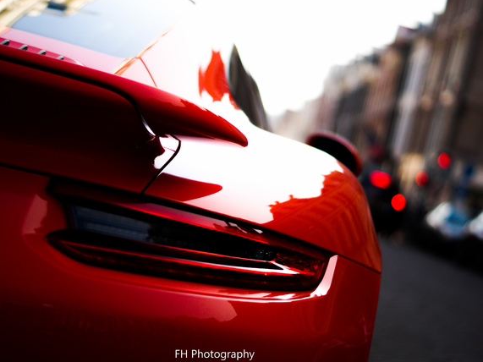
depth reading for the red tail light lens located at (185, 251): 145 cm
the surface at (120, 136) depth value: 143 cm
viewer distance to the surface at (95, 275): 138 cm
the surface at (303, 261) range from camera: 152 cm
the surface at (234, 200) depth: 146 cm
